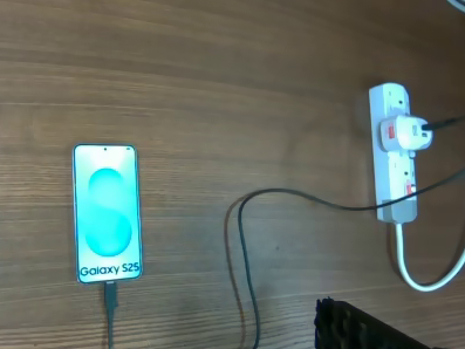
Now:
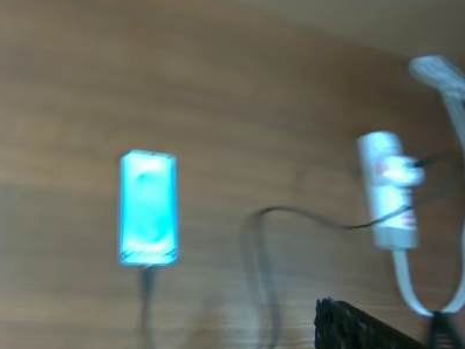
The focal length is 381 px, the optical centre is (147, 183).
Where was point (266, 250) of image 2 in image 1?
[250, 241]
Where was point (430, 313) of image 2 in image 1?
[425, 287]
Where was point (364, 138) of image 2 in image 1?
[372, 91]
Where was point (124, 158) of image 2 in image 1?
[75, 154]
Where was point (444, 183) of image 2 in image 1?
[459, 134]
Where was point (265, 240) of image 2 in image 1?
[249, 230]
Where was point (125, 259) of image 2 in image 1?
[83, 278]
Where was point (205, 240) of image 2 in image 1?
[179, 239]
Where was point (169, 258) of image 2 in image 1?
[133, 271]
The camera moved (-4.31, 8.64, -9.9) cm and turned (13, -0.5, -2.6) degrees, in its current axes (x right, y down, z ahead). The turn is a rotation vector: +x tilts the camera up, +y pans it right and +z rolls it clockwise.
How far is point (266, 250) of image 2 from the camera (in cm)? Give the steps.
Match in image 1: (250, 241)
Lens distortion: small
Corrected for the turn = (250, 241) rotated by (-13, 0.5, 2.6) degrees = (255, 340)
Disparity in y = 340 - 250 = 90 px
Pixels from centre = 340 - 183 = 157 px
Depth = (focal length · move down - pixels from centre · move ahead) / disparity = (381 · 8.64 - 157 · (-9.9)) / 90 = (3291.84 - (-1554.3)) / 90 = 4846.14 / 90 = 53.8 cm
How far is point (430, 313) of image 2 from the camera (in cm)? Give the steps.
Match in image 1: (425, 287)
Lens distortion: too large to triangulate
Estimated depth ≈ 61.2 cm
